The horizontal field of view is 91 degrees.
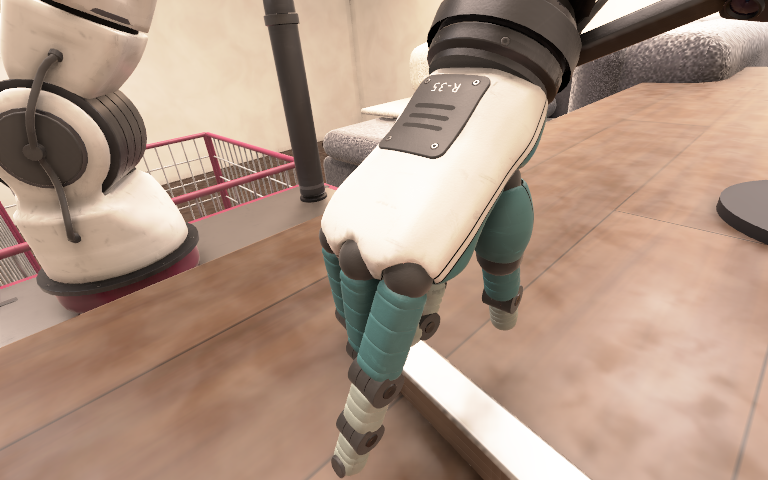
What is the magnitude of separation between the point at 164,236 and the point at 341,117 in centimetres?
472.4

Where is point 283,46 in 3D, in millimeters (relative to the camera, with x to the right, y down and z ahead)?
(-146, -281, 551)

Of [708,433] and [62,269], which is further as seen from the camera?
[62,269]

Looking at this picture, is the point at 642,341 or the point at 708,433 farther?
the point at 642,341

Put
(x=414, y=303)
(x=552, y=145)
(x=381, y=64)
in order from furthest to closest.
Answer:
(x=381, y=64) > (x=552, y=145) > (x=414, y=303)

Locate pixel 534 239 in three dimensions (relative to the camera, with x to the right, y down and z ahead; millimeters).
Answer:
(147, 0, 371)

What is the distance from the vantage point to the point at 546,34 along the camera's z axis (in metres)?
0.140

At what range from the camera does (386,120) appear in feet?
8.400

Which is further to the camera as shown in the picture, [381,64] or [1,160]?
[381,64]

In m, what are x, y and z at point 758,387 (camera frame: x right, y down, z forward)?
(0.207, 0.081, 0.209)

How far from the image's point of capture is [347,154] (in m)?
2.298

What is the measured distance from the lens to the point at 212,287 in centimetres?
34.2

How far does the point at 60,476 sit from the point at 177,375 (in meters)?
0.071

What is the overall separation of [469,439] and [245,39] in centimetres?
445.5

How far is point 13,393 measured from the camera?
9.84 inches

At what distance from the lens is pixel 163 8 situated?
3.297 meters

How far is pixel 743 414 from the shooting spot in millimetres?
196

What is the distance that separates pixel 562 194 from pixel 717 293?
206 millimetres

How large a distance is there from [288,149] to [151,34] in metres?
1.663

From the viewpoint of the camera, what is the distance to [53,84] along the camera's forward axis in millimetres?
350

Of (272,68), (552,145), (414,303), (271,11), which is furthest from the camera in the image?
(272,68)

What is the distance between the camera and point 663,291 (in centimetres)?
28.7

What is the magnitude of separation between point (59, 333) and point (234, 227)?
31.3 cm
